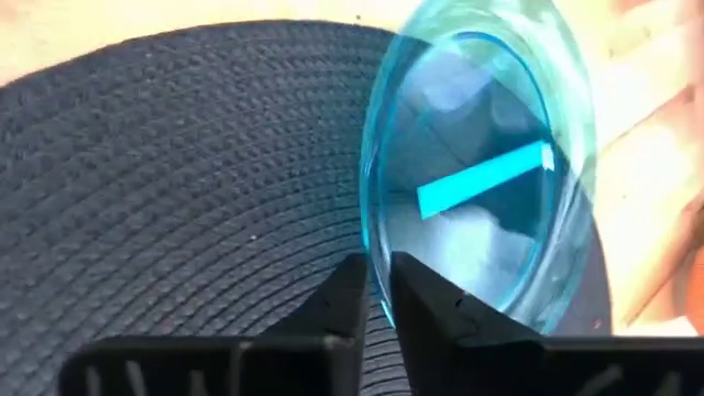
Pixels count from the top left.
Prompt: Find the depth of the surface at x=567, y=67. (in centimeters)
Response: Approximately 19.3 centimeters.

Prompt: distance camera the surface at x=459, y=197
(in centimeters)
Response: The surface at x=459, y=197 sits about 15.8 centimeters away.

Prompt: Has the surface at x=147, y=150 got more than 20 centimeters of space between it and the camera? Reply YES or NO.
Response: NO

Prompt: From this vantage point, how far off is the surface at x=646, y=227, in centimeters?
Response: Roughly 25.3 centimeters from the viewpoint.

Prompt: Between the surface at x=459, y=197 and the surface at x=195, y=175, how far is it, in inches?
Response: Looks like 4.3 inches.

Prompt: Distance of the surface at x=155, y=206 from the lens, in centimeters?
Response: Around 9.9 centimeters.

